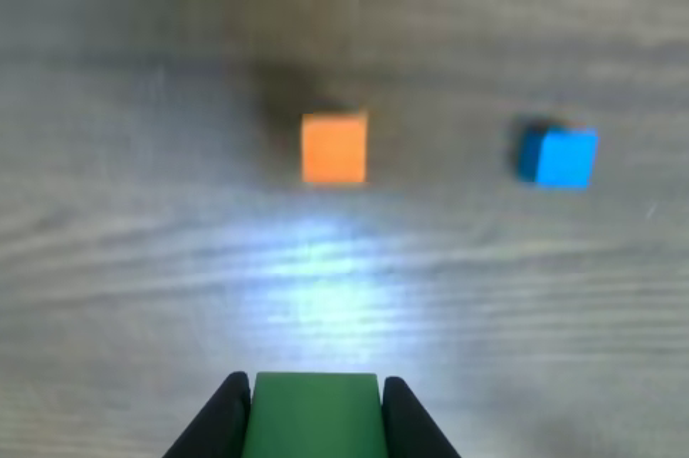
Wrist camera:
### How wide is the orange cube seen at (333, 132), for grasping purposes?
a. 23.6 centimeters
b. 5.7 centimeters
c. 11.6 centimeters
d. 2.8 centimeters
d

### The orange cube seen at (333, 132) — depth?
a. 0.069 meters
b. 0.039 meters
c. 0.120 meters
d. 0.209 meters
d

